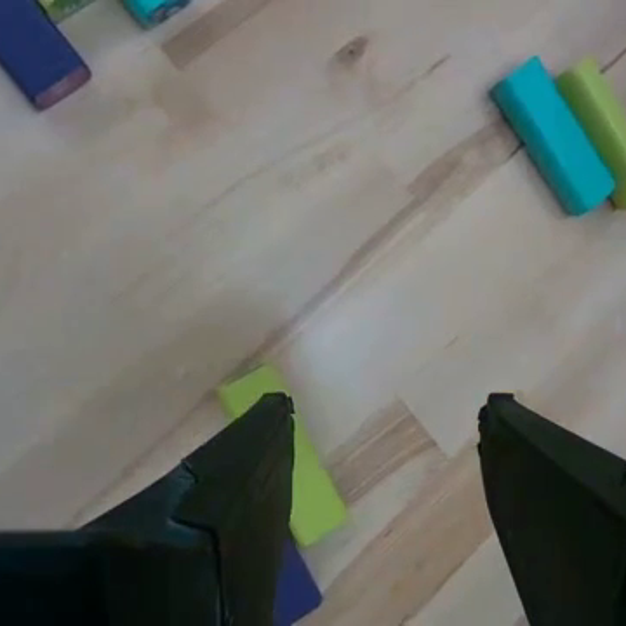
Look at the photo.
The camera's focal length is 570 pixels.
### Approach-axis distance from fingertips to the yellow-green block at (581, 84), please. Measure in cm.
Around 18.4 cm to go.

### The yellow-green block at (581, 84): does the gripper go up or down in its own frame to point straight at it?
Move up.

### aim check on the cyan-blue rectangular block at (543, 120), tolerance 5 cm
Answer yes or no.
No.

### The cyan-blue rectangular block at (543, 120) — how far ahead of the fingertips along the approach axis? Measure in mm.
180 mm more.

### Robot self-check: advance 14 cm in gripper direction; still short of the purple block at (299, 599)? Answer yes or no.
No.

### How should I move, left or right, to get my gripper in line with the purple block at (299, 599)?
The answer is left.

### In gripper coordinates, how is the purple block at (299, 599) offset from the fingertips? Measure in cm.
Move the gripper 2.6 cm to the left, 13.5 cm down and 8.4 cm forward.

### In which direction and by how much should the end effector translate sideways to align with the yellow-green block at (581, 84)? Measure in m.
Maybe 0.102 m to the right.

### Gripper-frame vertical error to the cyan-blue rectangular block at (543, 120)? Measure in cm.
Go 5.3 cm up.

